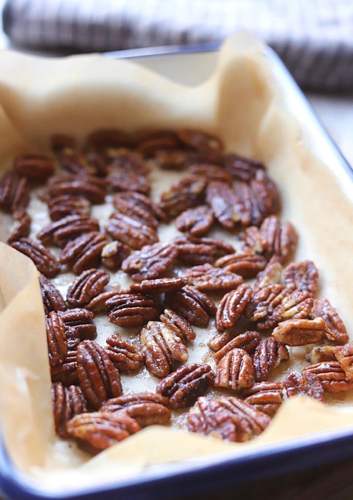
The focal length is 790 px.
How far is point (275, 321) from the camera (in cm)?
39.6
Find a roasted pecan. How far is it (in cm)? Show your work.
Position in the image: (101, 429)
Edge pixels: (68, 433), (139, 425)
Span in the image = sqrt((139 - 68)^2 + (433 - 425)^2) = 71 px
Real span ≈ 3.0 cm
Depth = focal length * real span / span in the image = 790 * 3.0 / 71 = 33.4 cm
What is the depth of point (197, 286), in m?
0.411
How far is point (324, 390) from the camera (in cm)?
36.6
